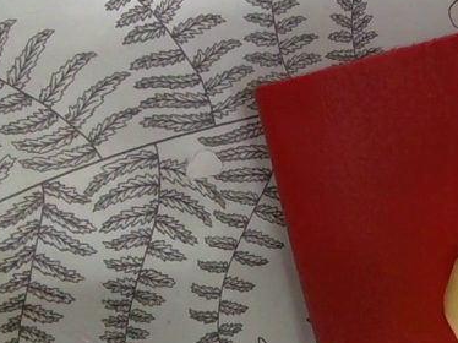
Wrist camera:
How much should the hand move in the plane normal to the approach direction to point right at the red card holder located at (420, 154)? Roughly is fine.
2 inches right, 1 inch up.

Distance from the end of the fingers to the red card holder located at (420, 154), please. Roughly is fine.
2 inches.

